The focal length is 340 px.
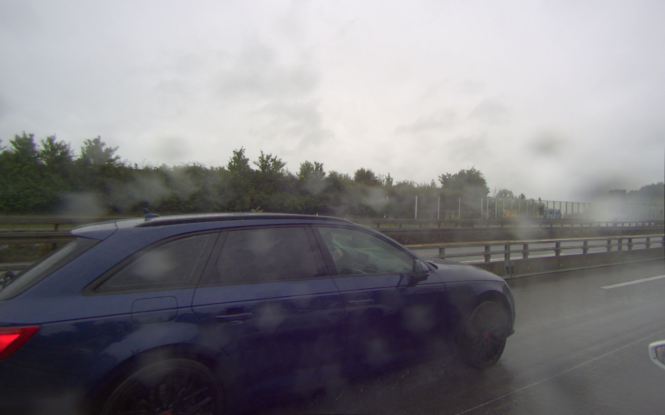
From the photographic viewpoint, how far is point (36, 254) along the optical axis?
68.7 inches

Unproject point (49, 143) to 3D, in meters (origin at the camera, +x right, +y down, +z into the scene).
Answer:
(-25.64, -5.78, 30.60)

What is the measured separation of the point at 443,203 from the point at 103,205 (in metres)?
41.5

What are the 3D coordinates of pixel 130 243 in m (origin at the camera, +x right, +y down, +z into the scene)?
(-1.22, 0.19, 2.03)

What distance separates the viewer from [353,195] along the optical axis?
4617 centimetres

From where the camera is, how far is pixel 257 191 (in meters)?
39.6

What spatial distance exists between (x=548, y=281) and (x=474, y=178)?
5024cm

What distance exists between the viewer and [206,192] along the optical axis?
3525 centimetres

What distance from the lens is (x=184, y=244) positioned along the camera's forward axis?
2190 millimetres

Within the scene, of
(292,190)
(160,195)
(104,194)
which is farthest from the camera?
(292,190)

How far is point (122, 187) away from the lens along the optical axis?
3244 cm

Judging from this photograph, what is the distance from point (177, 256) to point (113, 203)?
34692 millimetres

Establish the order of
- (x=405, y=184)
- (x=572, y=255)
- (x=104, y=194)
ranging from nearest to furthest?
1. (x=572, y=255)
2. (x=104, y=194)
3. (x=405, y=184)

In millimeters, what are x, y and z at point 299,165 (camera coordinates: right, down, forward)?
(-4476, -5485, 43432)

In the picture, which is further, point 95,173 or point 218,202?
point 218,202

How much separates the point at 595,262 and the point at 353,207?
34.9 meters

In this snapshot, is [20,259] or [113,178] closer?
[20,259]

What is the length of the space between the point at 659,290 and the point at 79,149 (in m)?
42.0

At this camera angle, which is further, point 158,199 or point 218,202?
point 218,202

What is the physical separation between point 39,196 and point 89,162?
16.2 ft

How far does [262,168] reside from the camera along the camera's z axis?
41.0 meters

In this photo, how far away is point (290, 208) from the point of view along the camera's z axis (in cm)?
4027

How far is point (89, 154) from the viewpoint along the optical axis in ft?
104
